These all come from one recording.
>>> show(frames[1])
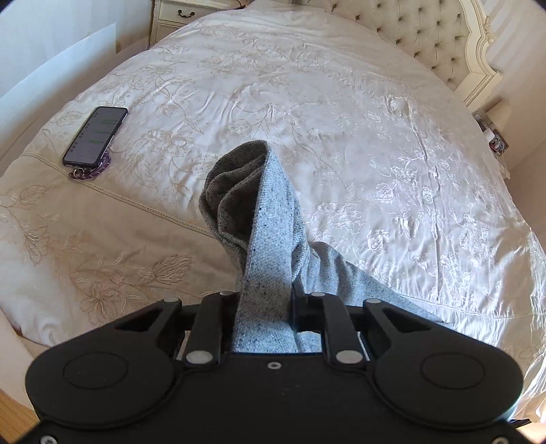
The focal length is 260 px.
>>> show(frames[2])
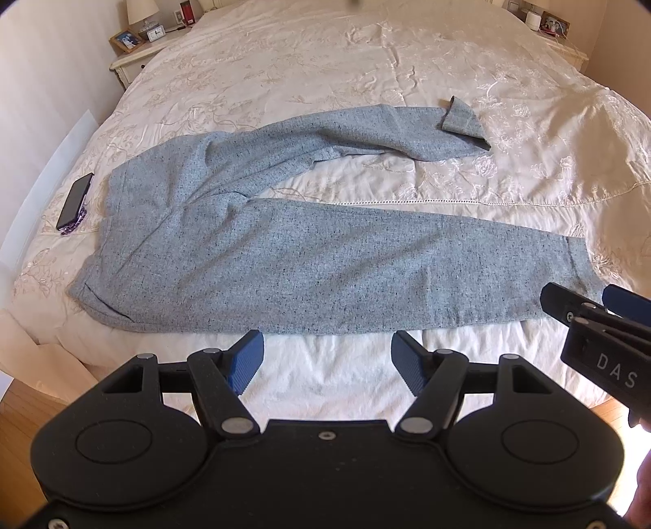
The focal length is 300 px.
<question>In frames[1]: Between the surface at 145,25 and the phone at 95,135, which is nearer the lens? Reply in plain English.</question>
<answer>The phone at 95,135 is in front.</answer>
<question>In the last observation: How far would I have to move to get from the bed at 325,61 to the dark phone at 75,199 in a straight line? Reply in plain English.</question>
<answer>It comes to 74.2 cm.</answer>
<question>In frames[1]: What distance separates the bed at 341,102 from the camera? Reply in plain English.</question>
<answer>It's roughly 67.3 cm from the lens.</answer>
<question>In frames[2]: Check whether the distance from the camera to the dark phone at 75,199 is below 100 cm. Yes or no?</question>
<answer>Yes.</answer>
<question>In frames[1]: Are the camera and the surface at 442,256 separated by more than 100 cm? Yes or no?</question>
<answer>No.</answer>
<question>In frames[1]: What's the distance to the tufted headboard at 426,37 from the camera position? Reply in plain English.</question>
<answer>Roughly 115.7 cm from the viewpoint.</answer>
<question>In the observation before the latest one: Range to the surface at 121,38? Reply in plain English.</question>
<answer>100.1 cm or so.</answer>
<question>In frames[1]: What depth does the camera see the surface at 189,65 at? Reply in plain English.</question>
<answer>It's about 53.3 cm away.</answer>
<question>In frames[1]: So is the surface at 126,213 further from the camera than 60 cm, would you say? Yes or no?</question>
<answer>No.</answer>
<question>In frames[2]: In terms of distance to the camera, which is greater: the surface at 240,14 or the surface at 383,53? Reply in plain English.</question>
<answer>The surface at 240,14 is more distant.</answer>
